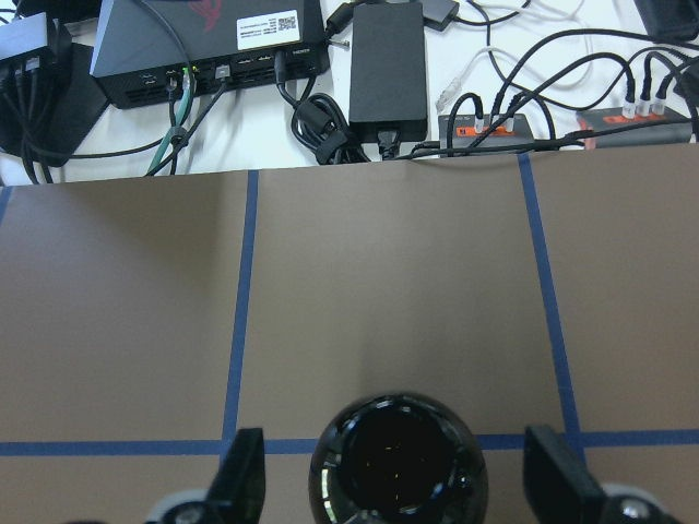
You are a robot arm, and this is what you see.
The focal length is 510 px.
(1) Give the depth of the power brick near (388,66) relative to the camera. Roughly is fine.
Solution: 56 centimeters, roughly.
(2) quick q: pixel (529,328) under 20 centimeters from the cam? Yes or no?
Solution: no
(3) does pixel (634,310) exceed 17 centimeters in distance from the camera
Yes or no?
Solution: yes
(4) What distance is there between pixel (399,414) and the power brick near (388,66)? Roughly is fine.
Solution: 45 centimeters
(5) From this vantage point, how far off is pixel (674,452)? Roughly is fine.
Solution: It's roughly 33 centimeters from the lens.
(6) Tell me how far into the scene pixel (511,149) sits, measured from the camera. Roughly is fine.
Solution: 43 centimeters from the camera.
